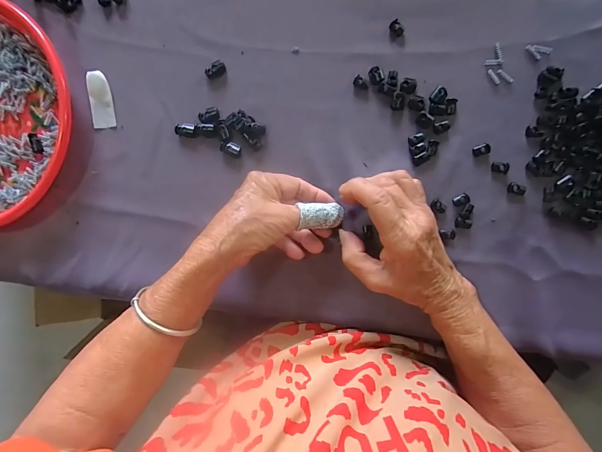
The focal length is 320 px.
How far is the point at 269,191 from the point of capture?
276mm

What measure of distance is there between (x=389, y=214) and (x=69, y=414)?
0.857 ft

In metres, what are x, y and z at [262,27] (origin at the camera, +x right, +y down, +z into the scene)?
(-0.038, -0.196, 0.312)

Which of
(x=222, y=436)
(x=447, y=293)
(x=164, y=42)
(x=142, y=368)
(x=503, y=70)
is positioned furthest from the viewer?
(x=164, y=42)

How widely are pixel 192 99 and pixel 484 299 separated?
0.353m

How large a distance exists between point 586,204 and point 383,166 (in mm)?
183

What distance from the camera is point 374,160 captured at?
30.9cm

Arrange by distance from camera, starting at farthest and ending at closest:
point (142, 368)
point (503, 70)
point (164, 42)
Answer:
1. point (164, 42)
2. point (503, 70)
3. point (142, 368)

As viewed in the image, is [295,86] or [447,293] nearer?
[447,293]

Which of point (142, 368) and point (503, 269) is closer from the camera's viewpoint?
point (142, 368)

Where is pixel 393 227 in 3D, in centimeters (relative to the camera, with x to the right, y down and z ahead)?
(7.0, 0.1, 24.1)

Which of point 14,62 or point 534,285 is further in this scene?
point 14,62

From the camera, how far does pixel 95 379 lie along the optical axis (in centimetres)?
22.1

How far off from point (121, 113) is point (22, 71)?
113 millimetres

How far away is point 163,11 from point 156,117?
106mm

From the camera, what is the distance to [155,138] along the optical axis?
331 millimetres

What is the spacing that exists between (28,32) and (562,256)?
1.865ft

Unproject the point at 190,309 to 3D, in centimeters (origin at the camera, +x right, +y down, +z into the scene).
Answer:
(-8.7, 6.6, 24.9)

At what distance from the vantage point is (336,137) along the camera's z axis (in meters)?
0.317

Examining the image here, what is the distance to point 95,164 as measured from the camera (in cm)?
34.3

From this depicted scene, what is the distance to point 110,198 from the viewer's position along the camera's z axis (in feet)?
1.121

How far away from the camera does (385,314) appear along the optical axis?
30.9 cm

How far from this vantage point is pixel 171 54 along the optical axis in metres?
0.321
